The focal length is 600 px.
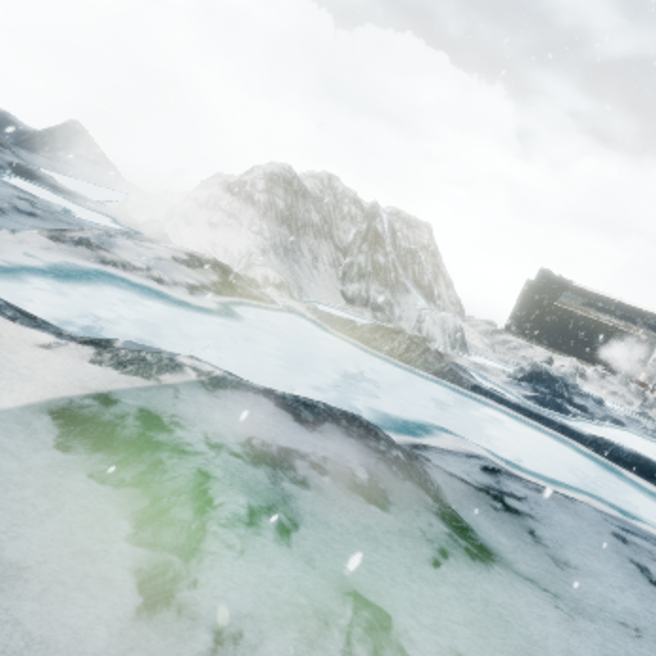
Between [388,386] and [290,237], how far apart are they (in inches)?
534

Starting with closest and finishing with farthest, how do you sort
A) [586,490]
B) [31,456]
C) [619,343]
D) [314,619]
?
1. [314,619]
2. [31,456]
3. [586,490]
4. [619,343]

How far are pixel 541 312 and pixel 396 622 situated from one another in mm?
38257

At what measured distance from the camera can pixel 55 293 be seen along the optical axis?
1270cm

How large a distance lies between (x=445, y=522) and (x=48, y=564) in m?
4.48

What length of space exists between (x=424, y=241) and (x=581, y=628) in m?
33.3

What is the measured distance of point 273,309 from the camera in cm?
2030

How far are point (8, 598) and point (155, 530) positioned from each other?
1191 mm

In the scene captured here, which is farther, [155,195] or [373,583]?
[155,195]

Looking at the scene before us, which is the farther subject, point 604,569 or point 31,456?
point 604,569

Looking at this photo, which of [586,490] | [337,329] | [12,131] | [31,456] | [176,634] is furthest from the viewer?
[12,131]

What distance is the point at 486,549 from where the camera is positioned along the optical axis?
7.02 meters

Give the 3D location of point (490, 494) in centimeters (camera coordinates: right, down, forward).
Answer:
(247, 257, 918)

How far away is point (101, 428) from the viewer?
560 cm

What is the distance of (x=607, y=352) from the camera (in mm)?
38026

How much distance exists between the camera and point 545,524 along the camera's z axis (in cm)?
876

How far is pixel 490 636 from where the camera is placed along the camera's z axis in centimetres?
501

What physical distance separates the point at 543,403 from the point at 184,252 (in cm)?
1335

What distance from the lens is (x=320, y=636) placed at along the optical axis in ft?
13.0

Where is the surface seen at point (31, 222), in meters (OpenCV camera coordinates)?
(-9.05, -3.16, 18.31)

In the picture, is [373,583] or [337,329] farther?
[337,329]

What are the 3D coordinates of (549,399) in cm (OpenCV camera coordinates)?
(768, 258, 2134)

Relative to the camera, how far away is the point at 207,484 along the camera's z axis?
206 inches
